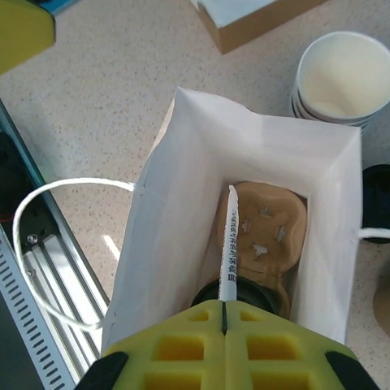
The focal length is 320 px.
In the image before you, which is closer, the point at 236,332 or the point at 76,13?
the point at 236,332

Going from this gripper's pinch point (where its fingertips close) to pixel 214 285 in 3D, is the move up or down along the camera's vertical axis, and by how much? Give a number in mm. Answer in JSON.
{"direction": "down", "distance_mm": 52}

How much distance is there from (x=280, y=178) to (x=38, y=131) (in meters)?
0.408

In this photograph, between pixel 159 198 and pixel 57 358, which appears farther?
pixel 57 358

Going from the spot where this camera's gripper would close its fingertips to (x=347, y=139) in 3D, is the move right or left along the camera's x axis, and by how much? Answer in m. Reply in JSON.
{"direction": "right", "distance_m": 0.078}

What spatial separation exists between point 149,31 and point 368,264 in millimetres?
490

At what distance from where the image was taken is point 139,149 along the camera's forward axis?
0.492 m

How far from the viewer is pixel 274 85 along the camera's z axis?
0.469 m

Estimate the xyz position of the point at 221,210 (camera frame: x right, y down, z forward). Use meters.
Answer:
(0.034, 0.019, 0.405)

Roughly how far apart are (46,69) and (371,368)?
65.9 cm

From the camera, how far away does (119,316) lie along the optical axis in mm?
190

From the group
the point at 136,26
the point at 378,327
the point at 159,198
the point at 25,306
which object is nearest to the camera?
the point at 159,198

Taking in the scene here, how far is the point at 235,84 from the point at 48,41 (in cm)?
36.1

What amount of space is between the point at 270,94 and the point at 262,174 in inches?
7.40

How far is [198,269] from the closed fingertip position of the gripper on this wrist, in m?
0.299

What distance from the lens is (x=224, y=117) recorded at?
0.209m

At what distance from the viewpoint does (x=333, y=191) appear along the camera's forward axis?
0.699 ft

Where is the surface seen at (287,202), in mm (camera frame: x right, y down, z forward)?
(113, 10, 383)

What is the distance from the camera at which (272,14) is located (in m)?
0.456

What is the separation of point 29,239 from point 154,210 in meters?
0.343

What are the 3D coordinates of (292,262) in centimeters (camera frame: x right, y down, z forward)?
(11.4, 7.9, 36.5)

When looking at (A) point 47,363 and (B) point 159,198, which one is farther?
(A) point 47,363

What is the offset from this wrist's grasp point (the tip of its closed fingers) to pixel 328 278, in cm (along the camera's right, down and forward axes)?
(7.7, 1.8, 10.5)

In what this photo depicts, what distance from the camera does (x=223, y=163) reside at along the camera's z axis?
33.8 cm

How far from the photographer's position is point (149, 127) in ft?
1.628

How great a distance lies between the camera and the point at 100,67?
53.8 centimetres

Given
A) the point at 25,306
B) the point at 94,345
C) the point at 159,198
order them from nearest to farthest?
the point at 159,198 → the point at 94,345 → the point at 25,306
